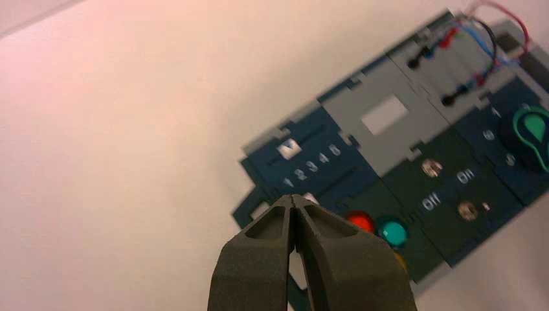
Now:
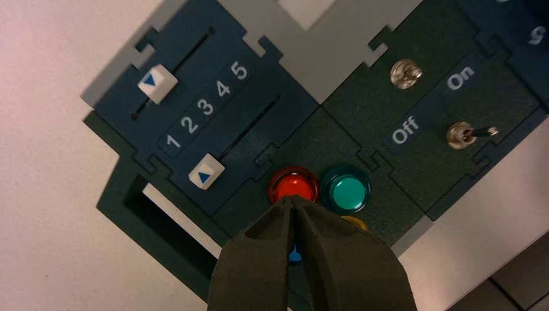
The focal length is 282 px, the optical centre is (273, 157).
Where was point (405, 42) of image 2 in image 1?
[431, 150]
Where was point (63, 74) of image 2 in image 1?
[204, 137]
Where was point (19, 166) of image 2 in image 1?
[155, 191]
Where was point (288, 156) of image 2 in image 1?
[357, 204]
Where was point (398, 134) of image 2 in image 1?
[427, 203]
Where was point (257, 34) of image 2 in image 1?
[347, 133]
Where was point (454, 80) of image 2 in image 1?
[462, 177]
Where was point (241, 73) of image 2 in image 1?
[336, 152]
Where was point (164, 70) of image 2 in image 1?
[293, 142]
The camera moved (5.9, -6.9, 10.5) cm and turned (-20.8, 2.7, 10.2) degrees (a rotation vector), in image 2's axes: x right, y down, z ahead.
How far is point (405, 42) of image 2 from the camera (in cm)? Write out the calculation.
Match in image 1: (431, 150)
Lens distortion: small
Corrected for the turn = (431, 150) rotated by (20.8, -2.7, -10.2) degrees = (415, 14)
Shift in y = 14 - 42 = -28 px
Pixels from centre = 14 - 157 = -143 px
Depth = (focal length * move down - pixels from centre * move ahead) / shift = (282 * (-6.9) - (-143) * 10.5) / (-28) = (-1945.8 - (-1501.5)) / (-28) = -444.3 / (-28) = 15.9 cm
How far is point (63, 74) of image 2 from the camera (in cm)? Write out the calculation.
Match in image 1: (204, 137)
Lens distortion: small
Corrected for the turn = (204, 137) rotated by (20.8, -2.7, -10.2) degrees = (170, 42)
Shift in x = 170 - 63 = 107 px
Pixels from centre = 170 - 273 = -103 px
Depth = (focal length * move right - pixels from centre * move ahead) / shift = (282 * 5.9 - (-103) * 10.5) / 107 = (1663.8 - (-1081.5)) / 107 = 2745.3 / 107 = 25.7 cm
